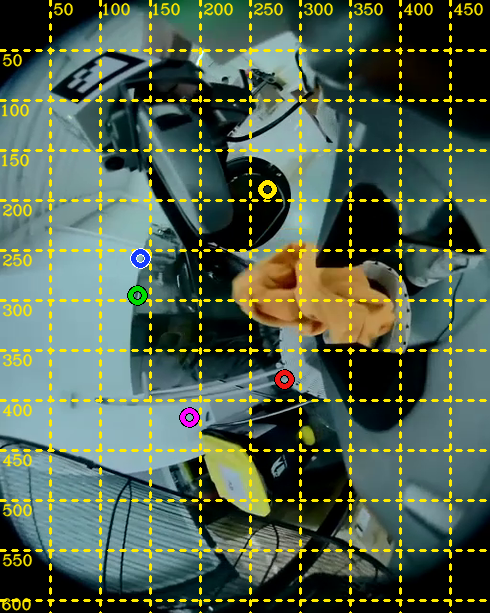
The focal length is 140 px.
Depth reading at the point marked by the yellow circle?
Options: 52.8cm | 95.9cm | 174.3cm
52.8cm
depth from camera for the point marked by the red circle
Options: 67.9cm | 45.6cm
67.9cm
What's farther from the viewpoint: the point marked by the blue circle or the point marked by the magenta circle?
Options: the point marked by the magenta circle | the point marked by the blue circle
the point marked by the blue circle
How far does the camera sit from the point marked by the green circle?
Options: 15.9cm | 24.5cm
24.5cm
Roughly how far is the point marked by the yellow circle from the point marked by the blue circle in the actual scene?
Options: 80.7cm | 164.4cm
164.4cm
